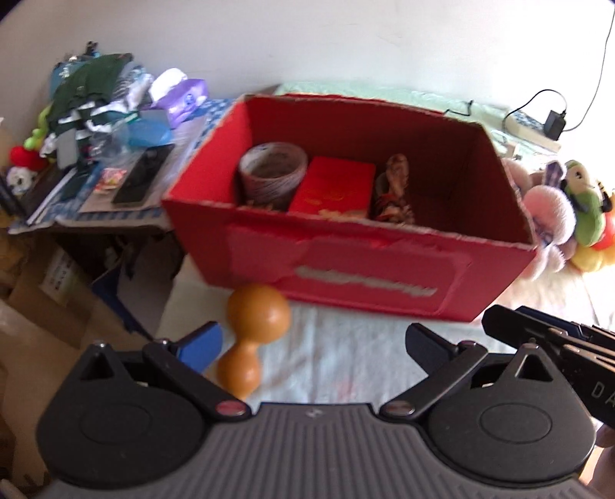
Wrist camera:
Q: how far away is the point at (378, 247) from the camera in this shot
A: 18.3 cm
Q: Along the viewing direction, how far away is the point at (70, 245)?
A: 64.2 cm
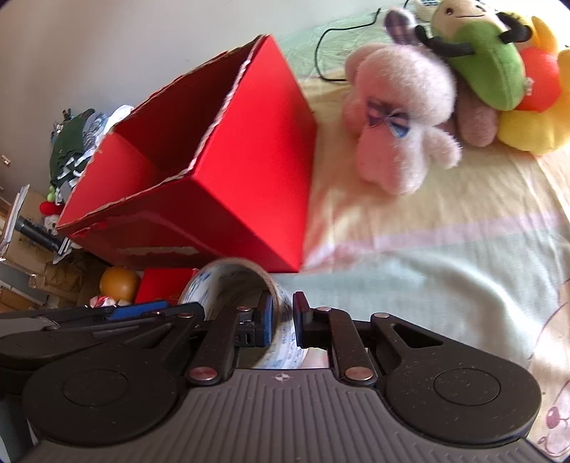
Q: how far away is the point at (131, 58) from the camera in this shot
A: 56.6 cm
Q: Along the viewing direction, how far away is the point at (347, 294)?
A: 18.8 cm
